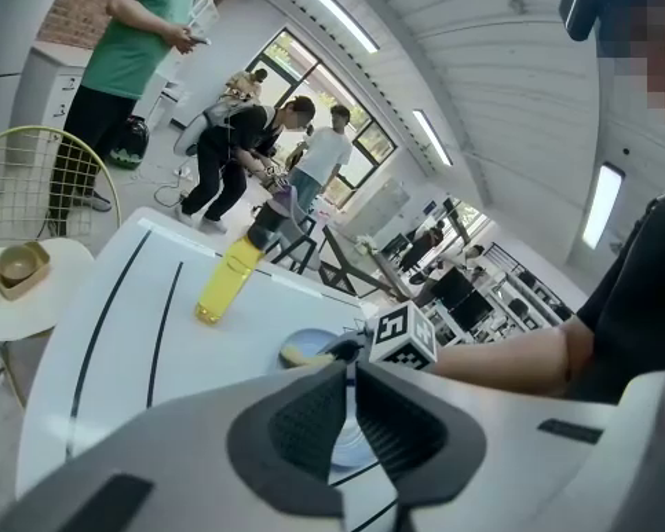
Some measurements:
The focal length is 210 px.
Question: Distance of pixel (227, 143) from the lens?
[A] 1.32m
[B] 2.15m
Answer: A

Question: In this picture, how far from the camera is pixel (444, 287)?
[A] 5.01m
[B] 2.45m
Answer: B

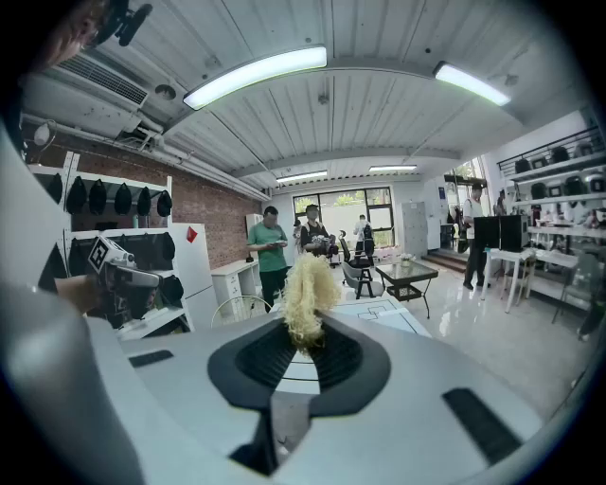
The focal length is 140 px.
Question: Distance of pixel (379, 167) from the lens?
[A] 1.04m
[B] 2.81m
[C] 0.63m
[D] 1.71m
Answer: B

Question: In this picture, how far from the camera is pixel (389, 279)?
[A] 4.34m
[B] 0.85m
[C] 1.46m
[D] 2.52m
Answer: C

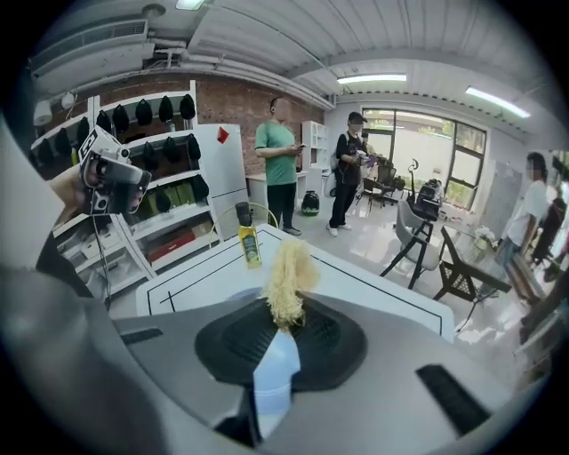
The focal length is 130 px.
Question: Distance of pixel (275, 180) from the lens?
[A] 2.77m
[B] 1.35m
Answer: B

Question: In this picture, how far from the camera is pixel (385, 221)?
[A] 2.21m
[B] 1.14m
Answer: A

